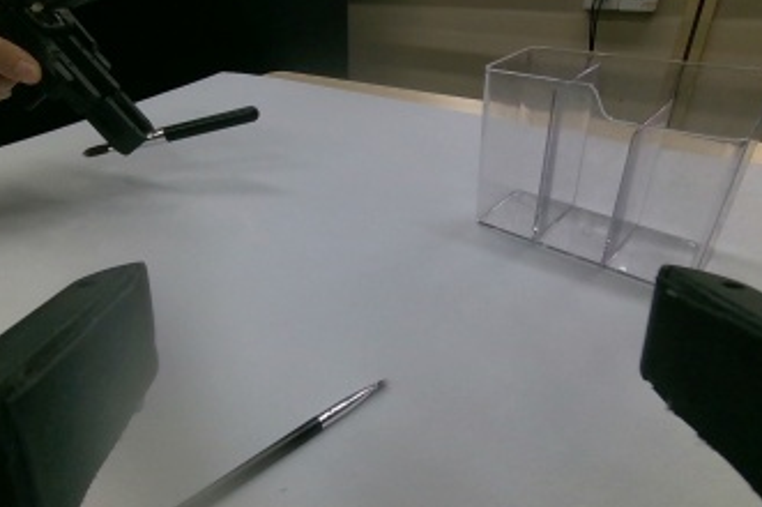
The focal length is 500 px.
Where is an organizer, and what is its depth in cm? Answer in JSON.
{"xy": [618, 134], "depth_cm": 24.1}
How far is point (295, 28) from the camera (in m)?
1.253
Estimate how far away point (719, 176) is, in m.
0.220
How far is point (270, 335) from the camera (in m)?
0.256
